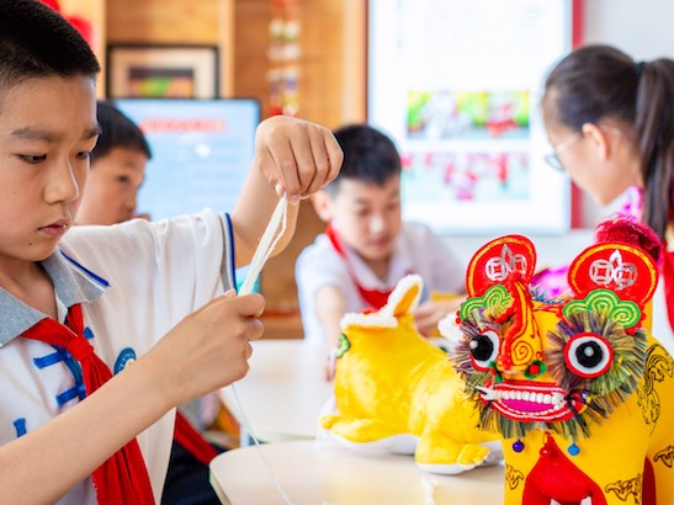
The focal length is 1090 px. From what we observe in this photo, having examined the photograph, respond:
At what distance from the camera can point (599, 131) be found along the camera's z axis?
6.41 feet

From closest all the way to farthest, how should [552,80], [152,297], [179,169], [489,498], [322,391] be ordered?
1. [489,498]
2. [152,297]
3. [322,391]
4. [552,80]
5. [179,169]

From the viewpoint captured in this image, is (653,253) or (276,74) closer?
(653,253)

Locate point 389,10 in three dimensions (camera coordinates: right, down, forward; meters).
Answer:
(0.17, -0.80, 3.64)

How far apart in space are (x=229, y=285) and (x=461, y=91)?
2518 millimetres

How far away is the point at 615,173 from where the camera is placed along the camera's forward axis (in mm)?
1973

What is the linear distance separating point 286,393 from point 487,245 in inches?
30.5

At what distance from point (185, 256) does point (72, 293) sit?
201mm

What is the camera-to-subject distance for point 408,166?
369cm

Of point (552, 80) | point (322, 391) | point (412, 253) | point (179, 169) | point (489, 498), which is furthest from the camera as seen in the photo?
point (179, 169)

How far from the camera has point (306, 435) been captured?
1333 millimetres

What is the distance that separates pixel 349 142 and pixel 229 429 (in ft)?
2.40

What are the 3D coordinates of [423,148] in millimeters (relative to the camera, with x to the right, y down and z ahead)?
(289, -350, 3691)

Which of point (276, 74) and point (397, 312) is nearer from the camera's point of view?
point (397, 312)

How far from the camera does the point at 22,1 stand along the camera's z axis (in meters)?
1.06

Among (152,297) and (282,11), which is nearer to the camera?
(152,297)

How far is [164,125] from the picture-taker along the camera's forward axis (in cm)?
333

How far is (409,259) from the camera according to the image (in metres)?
2.44

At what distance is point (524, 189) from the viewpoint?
372cm

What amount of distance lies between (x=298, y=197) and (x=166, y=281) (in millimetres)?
236

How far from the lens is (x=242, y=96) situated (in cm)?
358

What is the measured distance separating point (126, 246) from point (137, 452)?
11.6 inches

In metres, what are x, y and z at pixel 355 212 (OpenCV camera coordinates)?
(0.04, -0.08, 2.31)
